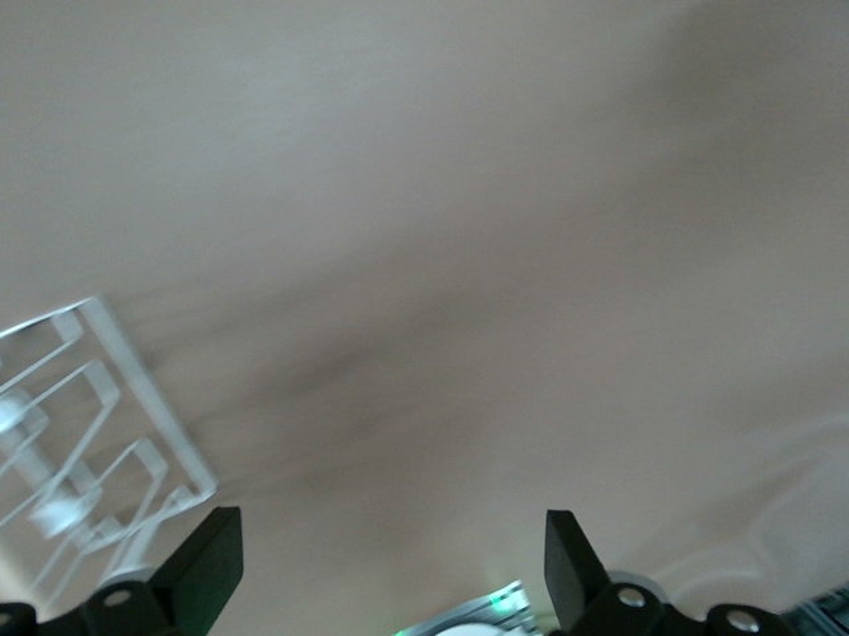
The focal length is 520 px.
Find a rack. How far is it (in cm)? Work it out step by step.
Position in the image: (94, 437)
Opposite edges: (9, 328), (135, 566)
Size in the image = √((135 - 9)² + (566 - 328)²) = 269 px
Physical size ≈ 25.1 cm
Depth = focal length × physical size / size in the image = 520 × 25.1 / 269 = 48.5 cm
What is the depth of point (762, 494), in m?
0.683
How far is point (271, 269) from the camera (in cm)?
48.3
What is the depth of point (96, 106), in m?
0.421
